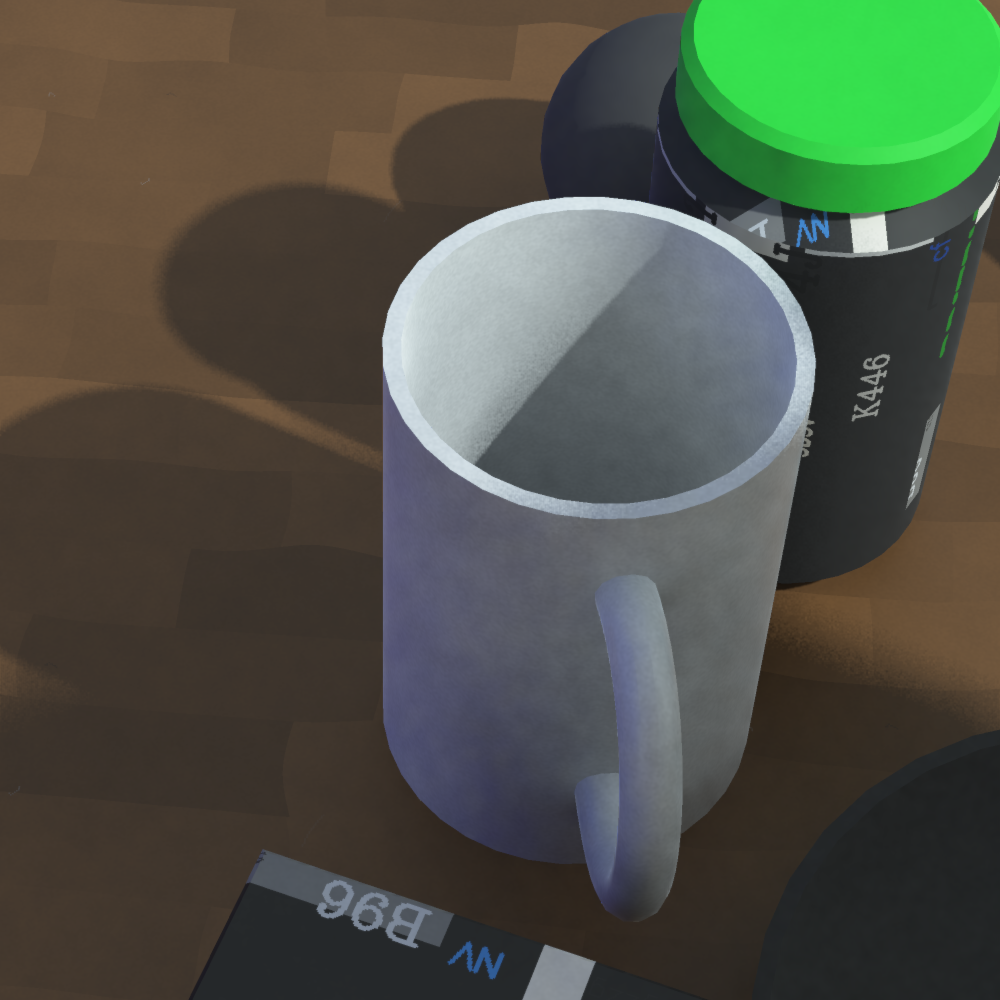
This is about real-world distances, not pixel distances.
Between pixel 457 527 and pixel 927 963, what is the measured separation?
0.397 feet

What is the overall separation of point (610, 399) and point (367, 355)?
91 millimetres

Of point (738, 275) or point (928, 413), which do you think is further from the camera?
point (928, 413)

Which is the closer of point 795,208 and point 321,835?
point 795,208

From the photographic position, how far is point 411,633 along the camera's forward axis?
0.453 metres

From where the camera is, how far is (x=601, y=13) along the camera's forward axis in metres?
0.628

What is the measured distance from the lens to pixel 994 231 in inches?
23.09

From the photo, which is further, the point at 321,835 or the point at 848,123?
the point at 321,835

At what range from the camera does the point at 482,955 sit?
1.299 feet

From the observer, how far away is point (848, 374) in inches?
18.44

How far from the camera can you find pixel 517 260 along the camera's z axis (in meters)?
0.450

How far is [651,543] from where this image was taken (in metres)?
0.409

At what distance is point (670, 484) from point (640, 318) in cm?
4.2

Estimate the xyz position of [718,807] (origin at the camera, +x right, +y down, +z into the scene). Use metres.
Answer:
(0.040, 0.057, 0.489)

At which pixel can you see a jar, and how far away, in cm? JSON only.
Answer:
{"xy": [847, 222], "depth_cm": 44.3}

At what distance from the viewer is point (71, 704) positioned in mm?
499

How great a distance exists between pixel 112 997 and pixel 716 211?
0.562 ft

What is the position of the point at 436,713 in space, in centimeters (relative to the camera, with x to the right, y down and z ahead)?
(-1.1, 3.7, 46.2)
